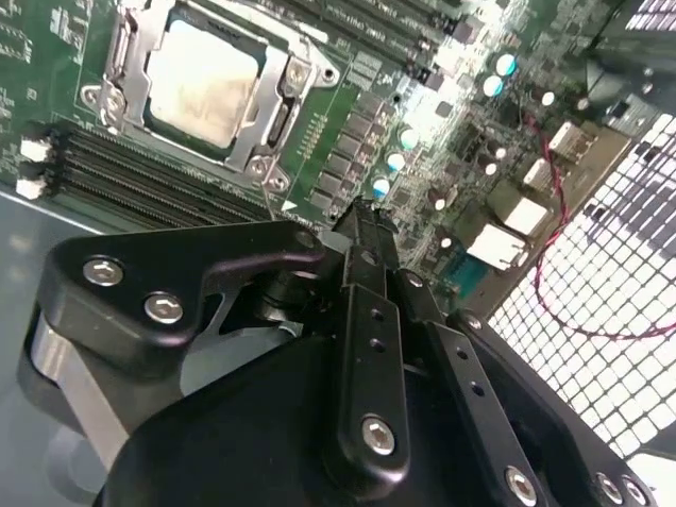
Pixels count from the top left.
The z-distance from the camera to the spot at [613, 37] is 16.9 cm.
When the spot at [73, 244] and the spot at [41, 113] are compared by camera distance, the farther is the spot at [41, 113].
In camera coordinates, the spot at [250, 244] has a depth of 9.7 cm.
